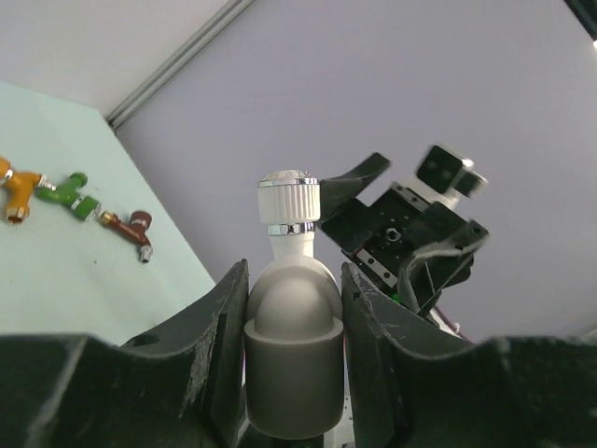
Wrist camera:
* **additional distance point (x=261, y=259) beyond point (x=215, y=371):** 799 millimeters
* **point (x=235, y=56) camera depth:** 851 millimeters
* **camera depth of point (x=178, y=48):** 847 millimeters
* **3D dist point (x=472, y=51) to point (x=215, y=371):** 872 millimeters
